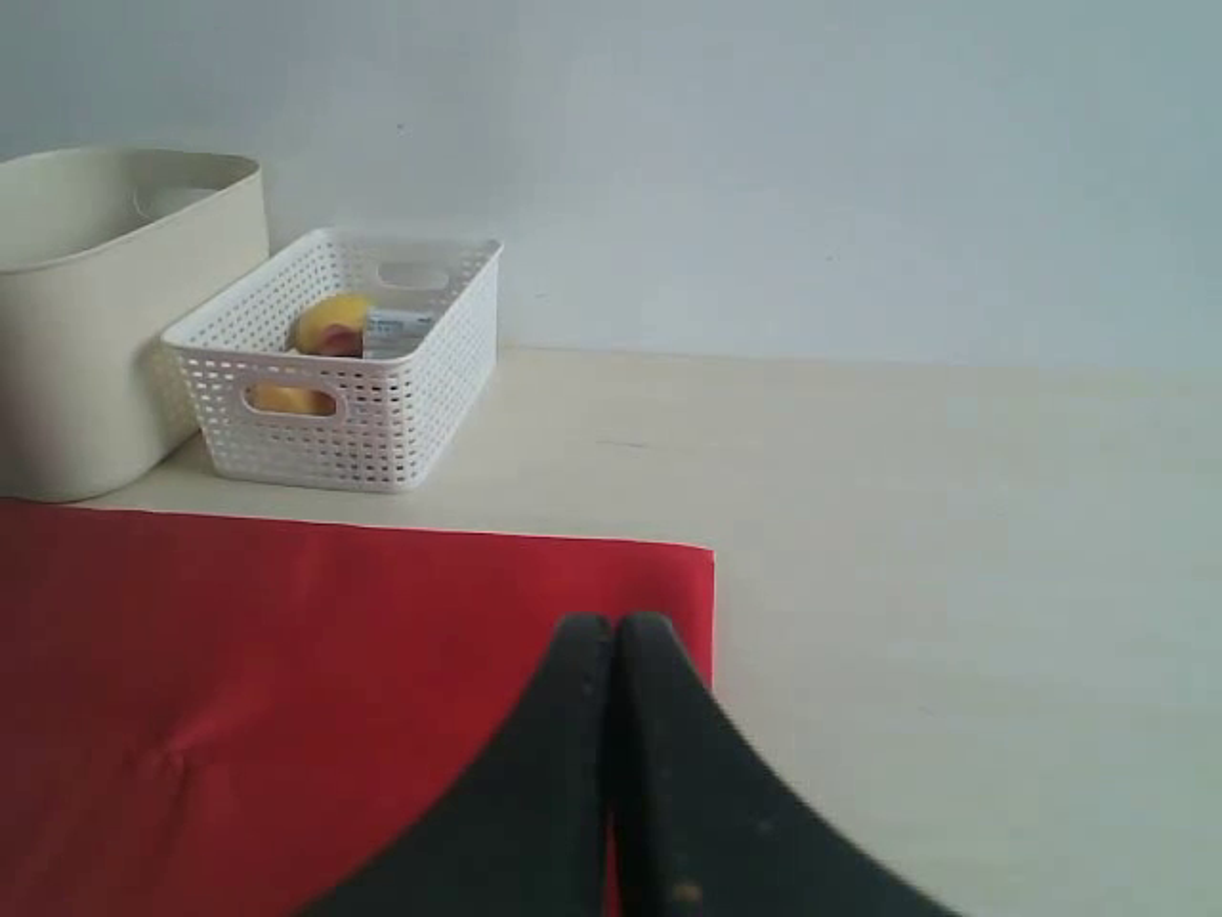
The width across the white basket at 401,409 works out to 0.21 meters.
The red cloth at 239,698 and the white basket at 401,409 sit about 0.18 meters from each other.
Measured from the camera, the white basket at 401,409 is 0.52 meters away.
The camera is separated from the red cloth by 0.39 meters.
